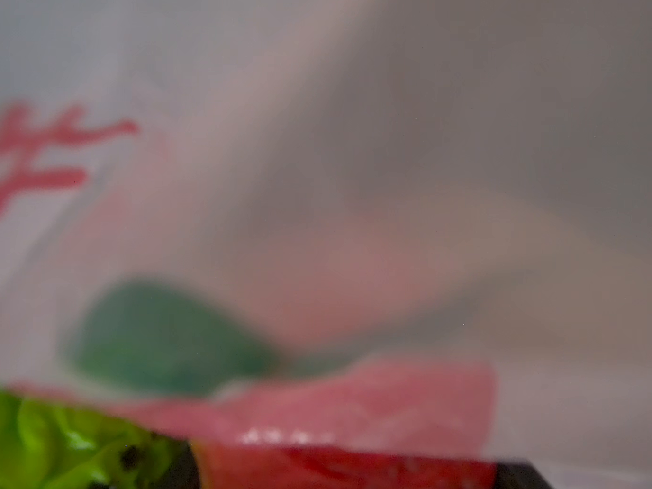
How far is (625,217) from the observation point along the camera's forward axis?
0.105m

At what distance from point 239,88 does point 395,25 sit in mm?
62

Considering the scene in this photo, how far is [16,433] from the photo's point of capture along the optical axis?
118 millimetres

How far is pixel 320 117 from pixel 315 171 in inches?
0.74

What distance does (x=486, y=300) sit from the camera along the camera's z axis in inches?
4.29

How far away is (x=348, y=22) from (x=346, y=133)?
40mm

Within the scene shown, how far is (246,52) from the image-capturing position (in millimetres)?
119

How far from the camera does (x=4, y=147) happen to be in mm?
123

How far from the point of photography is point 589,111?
11.0cm

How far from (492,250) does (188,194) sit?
0.111 metres

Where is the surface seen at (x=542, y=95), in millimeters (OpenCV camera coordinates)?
(82, -52, 111)

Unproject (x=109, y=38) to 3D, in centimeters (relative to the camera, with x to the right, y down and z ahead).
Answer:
(-7.8, -7.0, 12.3)

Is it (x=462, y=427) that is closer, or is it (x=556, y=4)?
(x=462, y=427)

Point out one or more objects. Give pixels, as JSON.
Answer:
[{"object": "red fruit", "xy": [342, 482]}]

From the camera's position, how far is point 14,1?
12.5 cm

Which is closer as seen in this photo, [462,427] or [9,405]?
[462,427]

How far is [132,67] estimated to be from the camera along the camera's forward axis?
12.2 cm

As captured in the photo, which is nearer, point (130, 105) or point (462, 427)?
point (462, 427)
